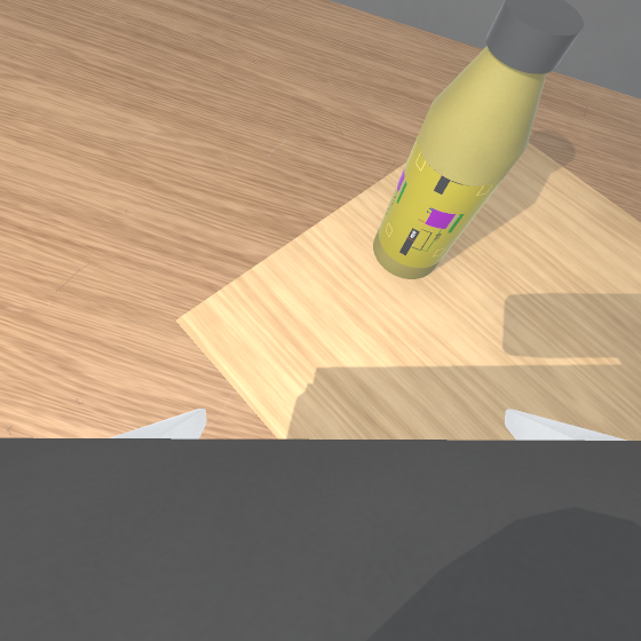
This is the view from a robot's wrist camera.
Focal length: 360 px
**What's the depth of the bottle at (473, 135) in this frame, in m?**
approximately 0.156 m

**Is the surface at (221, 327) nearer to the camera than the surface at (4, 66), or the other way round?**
the surface at (221, 327)

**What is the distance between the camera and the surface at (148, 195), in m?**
approximately 0.259 m

